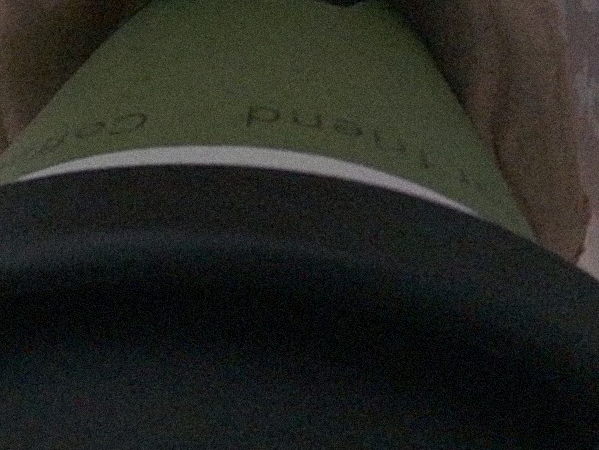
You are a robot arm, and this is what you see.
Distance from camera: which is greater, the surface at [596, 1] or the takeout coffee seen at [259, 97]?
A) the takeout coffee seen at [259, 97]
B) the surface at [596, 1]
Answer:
B
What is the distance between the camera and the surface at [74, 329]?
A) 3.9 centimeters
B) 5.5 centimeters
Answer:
B
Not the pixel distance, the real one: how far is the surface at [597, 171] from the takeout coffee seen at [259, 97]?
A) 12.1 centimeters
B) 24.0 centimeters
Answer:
A
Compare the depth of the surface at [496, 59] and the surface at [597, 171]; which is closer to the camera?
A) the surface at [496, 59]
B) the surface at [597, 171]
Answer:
A
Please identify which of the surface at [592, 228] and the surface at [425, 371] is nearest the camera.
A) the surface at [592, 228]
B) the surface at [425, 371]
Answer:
B
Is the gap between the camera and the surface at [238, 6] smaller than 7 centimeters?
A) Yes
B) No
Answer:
B
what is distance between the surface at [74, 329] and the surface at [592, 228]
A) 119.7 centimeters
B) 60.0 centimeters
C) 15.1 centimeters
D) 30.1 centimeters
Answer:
C
